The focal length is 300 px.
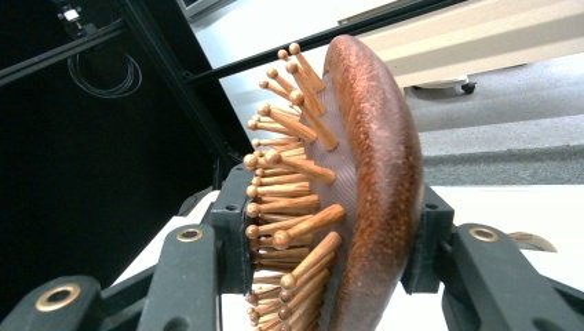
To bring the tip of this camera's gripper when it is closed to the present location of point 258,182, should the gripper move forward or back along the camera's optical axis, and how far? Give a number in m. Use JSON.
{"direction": "back", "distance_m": 0.018}

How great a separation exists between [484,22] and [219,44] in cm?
111.3

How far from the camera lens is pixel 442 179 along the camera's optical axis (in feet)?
3.990

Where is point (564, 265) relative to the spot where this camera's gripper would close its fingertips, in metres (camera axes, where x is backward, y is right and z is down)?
(-0.139, 0.222, 0.076)

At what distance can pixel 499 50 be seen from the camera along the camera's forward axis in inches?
42.15

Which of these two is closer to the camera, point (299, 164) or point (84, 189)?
point (299, 164)

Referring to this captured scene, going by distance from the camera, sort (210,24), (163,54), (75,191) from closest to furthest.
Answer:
1. (75,191)
2. (163,54)
3. (210,24)

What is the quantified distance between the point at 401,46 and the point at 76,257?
60.63 inches

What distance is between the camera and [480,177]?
1151 millimetres

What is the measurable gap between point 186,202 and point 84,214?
1.508 ft

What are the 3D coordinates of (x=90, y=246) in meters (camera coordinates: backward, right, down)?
(-1.213, -0.820, 0.328)

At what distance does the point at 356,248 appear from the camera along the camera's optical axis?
65 mm

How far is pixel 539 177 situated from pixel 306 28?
3.396 feet

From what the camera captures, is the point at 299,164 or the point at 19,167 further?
the point at 19,167

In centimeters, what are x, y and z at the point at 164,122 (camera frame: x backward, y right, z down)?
(-142.5, -60.2, -21.0)

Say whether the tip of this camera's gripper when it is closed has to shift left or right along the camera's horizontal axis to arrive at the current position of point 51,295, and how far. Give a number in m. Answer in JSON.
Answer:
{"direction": "left", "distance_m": 0.055}

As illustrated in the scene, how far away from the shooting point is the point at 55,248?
111.9 cm

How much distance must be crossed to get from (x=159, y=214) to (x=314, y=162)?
1.522 meters

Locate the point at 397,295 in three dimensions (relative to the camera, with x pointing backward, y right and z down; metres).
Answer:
(-0.289, 0.104, 0.126)

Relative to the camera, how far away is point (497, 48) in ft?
3.508

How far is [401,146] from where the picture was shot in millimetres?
62

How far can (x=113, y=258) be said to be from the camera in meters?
1.292

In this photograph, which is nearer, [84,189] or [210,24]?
[84,189]

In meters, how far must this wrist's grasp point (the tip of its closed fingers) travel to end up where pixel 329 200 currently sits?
0.030

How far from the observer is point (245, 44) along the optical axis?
4.605 feet

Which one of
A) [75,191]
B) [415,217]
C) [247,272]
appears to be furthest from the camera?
[75,191]

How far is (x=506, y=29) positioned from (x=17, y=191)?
5.826 feet
